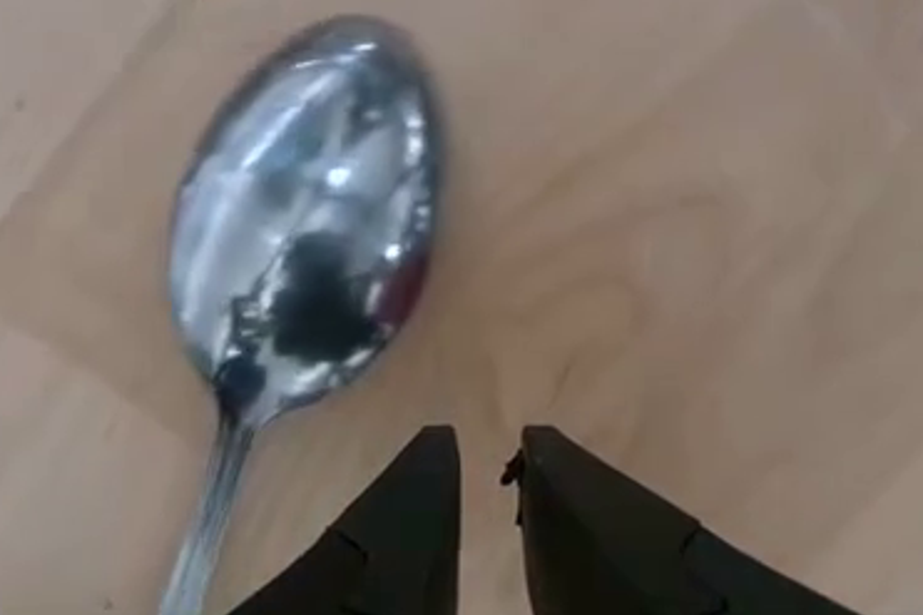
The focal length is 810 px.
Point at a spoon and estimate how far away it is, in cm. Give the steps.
Pixel: (309, 192)
Edge pixels: (175, 314), (395, 333)
Size in the image = √((395 - 175)² + (333 - 314)²) = 221 px
Real size ≈ 3.4 cm
Depth = focal length × real size / size in the image = 810 × 3.4 / 221 = 12.5 cm
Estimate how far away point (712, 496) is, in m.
0.140
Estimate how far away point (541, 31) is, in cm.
12.5
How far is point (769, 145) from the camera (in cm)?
13.0
